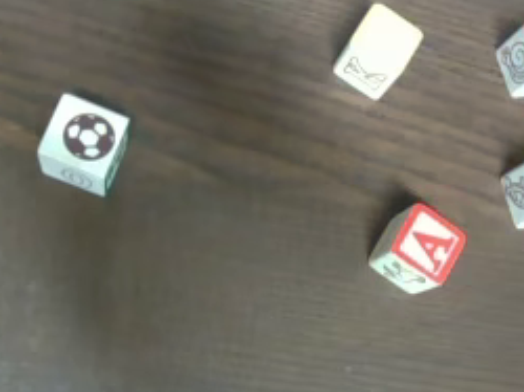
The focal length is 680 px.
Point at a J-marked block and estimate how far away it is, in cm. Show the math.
Pixel: (422, 242)
Endpoints: (396, 284), (441, 216)
Apparent size = √((441 − 396)² + (284 − 216)²) = 82 px
Actual size ≈ 3.9 cm
Distance = focal length × actual size / apparent size = 680 × 3.9 / 82 = 32.3 cm
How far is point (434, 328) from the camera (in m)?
0.344
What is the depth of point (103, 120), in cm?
29.2
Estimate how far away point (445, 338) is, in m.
0.344
